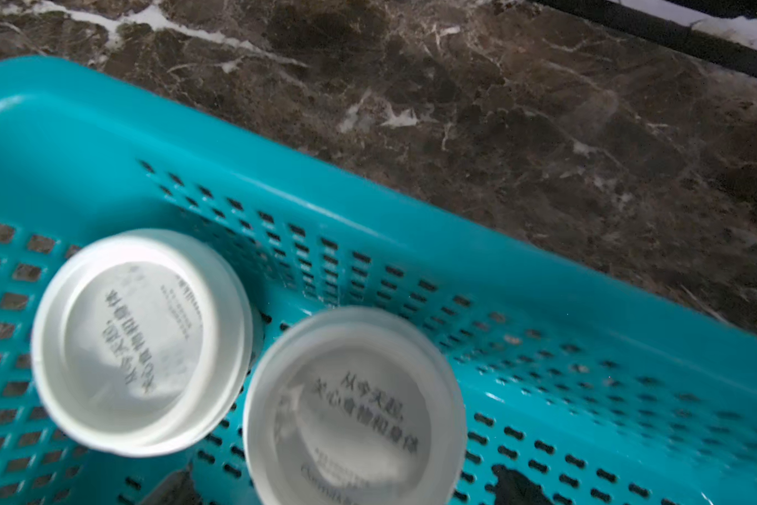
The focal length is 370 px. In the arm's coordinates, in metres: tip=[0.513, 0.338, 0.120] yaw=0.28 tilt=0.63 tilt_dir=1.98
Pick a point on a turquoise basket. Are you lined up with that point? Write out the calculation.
Turquoise basket: pixel (216, 160)
Where the gripper would land, going straight down: (348, 458)
Gap right in the picture ≈ -0.033 m
Gap up in the picture ≈ 0.078 m
Picture right, in the arm's axes = (cos(yaw), sin(yaw)) = (cos(0.28), sin(0.28)) = (0.961, 0.276)
Picture up, in the arm's axes = (-sin(yaw), cos(yaw)) = (-0.276, 0.961)
Move = gap right · picture right + gap up · picture up = -0.033 · (0.961, 0.276) + 0.078 · (-0.276, 0.961) = (-0.053, 0.066) m
Target = tip + move = (0.513, 0.338) + (-0.053, 0.066) = (0.460, 0.404) m
Distance to move = √((-0.053)² + 0.066²) = 0.085 m
Lined up (within 0.02 m)? 0.085 ≥ 0.02, so no
